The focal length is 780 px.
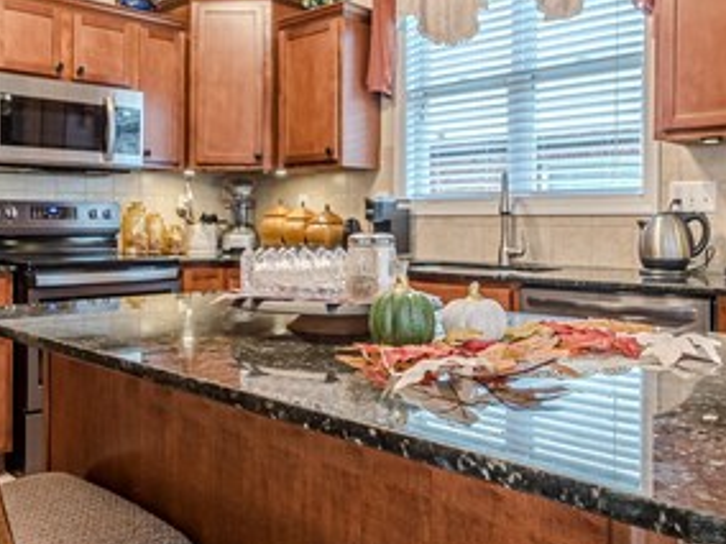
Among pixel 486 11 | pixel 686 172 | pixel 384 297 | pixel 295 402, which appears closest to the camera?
pixel 295 402

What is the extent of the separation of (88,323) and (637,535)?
988 mm

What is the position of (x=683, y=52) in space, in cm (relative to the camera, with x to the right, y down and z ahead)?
(109, -77, 276)

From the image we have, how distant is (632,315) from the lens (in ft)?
8.60

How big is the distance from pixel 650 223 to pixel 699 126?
372mm

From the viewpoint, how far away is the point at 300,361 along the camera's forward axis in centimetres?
110

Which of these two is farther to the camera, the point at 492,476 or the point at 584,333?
the point at 584,333

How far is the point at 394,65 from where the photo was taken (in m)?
4.03

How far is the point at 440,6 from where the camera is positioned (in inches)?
148

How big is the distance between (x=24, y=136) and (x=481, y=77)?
7.26ft

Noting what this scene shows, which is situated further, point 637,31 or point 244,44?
point 244,44

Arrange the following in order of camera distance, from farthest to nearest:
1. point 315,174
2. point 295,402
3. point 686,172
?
point 315,174 > point 686,172 > point 295,402

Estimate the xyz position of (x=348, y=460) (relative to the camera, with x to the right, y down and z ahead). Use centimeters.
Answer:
(-2, 26, 112)

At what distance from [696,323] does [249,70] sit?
2.61 m

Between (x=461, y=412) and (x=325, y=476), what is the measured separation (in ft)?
1.26

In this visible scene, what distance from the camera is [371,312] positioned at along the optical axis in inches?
49.1

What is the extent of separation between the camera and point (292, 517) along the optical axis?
3.95 feet

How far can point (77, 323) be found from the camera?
1.42 metres

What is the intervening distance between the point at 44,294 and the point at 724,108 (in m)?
2.69

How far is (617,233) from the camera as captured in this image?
11.0ft

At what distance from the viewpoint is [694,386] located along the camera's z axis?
102cm

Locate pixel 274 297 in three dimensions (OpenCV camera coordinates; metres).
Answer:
(-0.17, 0.04, 1.48)

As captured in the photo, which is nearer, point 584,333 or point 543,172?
point 584,333
